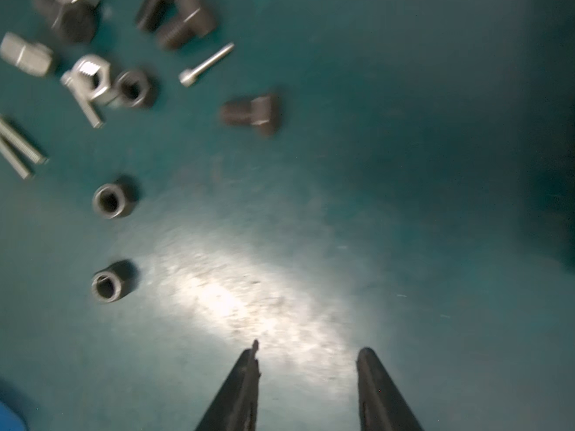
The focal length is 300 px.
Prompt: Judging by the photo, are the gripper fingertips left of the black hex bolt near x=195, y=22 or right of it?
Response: right

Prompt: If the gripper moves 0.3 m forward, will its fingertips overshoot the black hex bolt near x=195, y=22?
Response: yes

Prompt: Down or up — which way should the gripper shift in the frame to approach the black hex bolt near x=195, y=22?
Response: up

